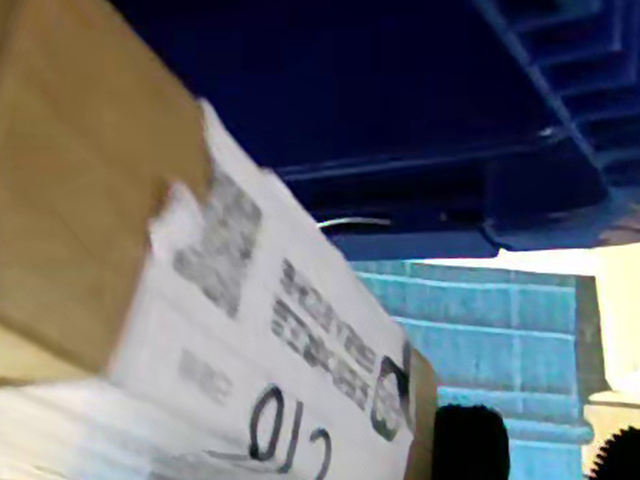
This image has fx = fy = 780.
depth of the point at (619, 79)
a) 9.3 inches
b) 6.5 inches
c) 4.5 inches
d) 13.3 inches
c
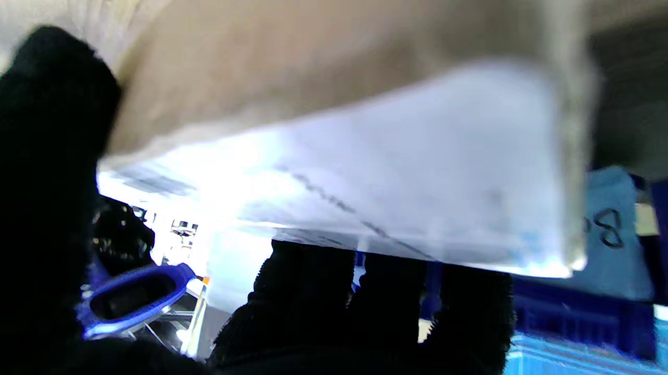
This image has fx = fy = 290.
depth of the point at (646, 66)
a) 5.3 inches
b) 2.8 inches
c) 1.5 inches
a
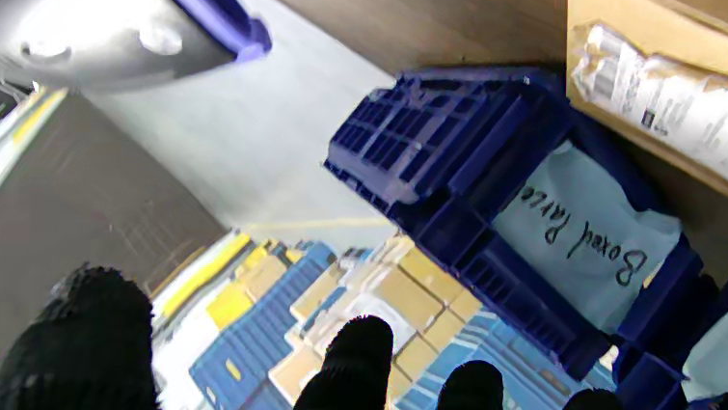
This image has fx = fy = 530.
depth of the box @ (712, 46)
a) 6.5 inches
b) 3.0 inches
a
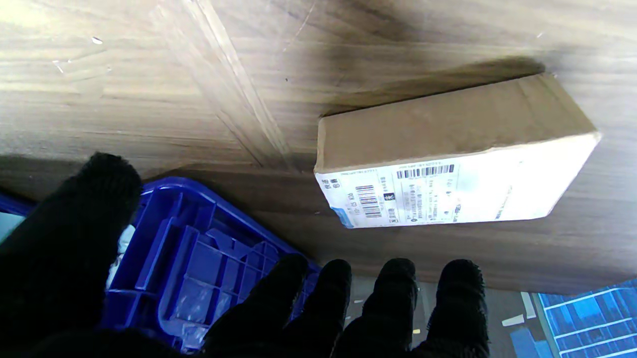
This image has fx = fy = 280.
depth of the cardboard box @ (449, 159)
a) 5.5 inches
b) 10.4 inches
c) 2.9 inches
a
